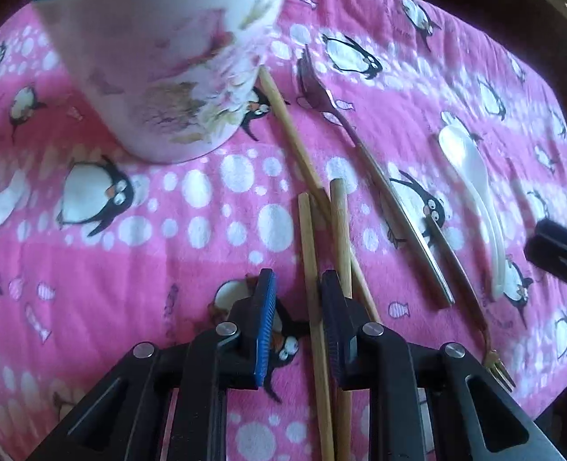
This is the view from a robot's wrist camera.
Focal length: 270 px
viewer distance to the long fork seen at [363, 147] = 16cm
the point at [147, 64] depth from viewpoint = 7cm
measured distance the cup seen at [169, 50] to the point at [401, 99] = 19cm
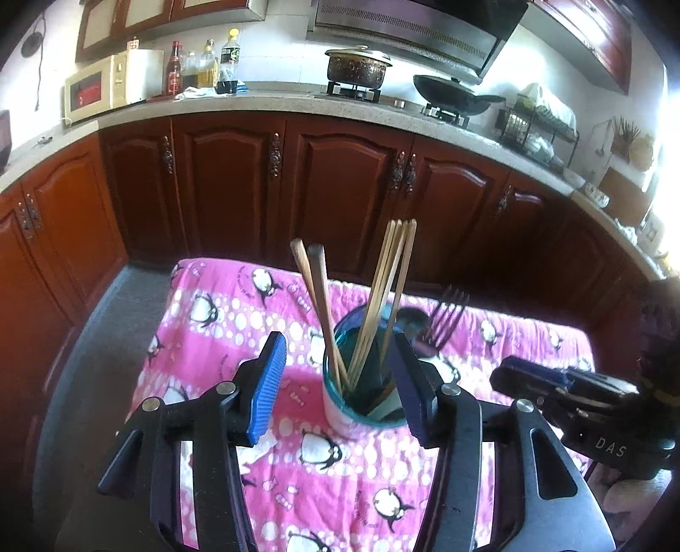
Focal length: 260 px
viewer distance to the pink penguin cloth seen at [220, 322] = 35cm
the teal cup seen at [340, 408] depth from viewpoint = 21cm
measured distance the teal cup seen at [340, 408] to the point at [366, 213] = 78cm
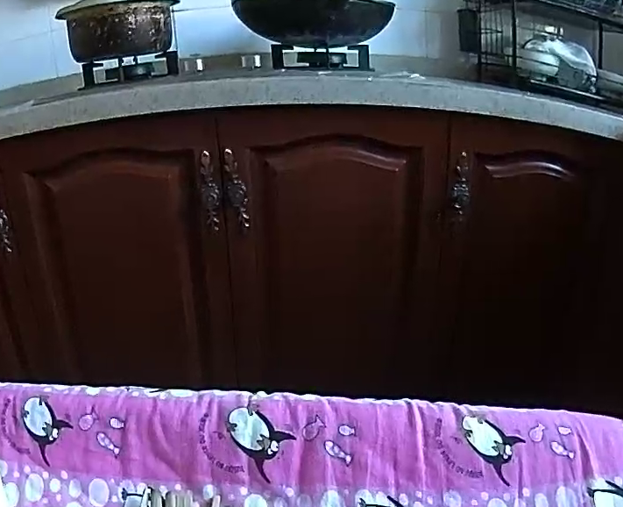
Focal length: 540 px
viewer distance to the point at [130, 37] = 99cm
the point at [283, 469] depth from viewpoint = 39cm
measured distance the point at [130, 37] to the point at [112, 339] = 62cm
